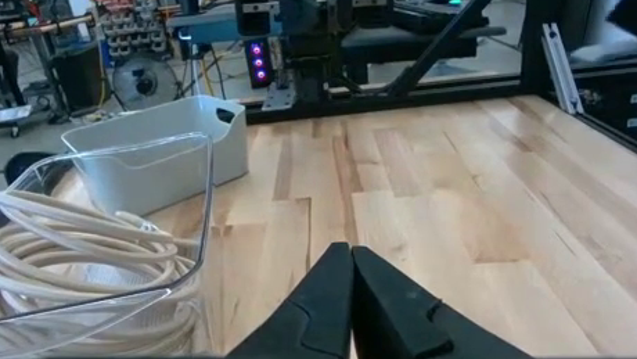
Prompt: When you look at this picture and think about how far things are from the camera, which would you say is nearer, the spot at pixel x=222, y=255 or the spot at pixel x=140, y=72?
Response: The spot at pixel x=222, y=255, I think.

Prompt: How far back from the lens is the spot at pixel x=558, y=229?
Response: About 394 millimeters.

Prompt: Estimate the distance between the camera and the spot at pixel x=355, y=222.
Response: Close to 443 millimeters.

